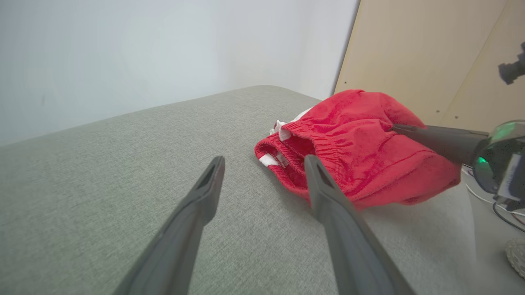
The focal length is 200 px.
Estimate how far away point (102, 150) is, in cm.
21.5
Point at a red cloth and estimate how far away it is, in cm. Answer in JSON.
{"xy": [387, 170], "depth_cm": 17.3}
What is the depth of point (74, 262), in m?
0.12
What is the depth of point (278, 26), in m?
0.72
